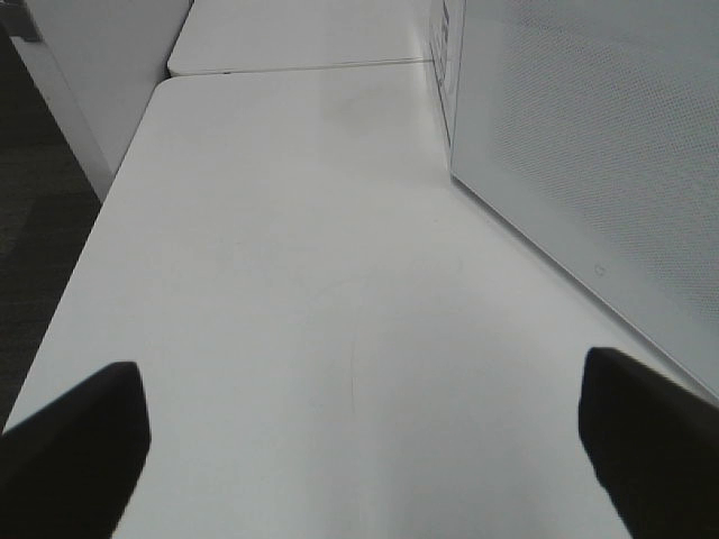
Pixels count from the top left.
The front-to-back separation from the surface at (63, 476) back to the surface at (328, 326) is 35.8 cm.
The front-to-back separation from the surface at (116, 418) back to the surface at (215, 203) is 45.4 cm.
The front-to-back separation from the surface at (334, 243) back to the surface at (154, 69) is 22.5 cm.
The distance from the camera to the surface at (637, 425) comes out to 9.9 cm.
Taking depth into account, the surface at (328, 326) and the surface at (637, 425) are 35.8 cm apart.
